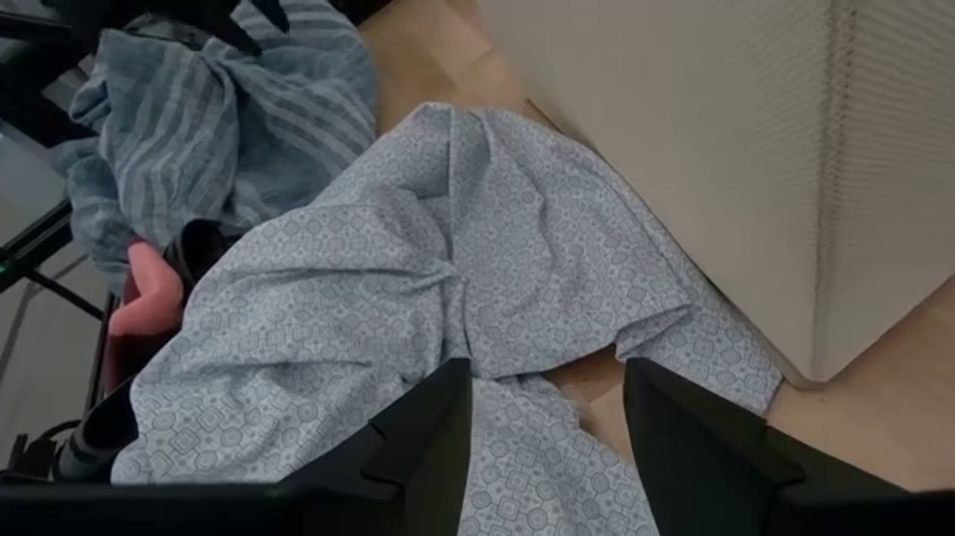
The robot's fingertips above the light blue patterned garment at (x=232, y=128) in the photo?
No.

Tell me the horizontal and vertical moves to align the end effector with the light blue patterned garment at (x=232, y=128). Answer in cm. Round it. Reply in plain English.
23 cm left and 3 cm up in the tool frame.

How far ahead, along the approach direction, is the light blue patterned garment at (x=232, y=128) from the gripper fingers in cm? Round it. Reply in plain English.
About 34 cm, forward only.

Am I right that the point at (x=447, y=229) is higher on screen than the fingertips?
Yes.

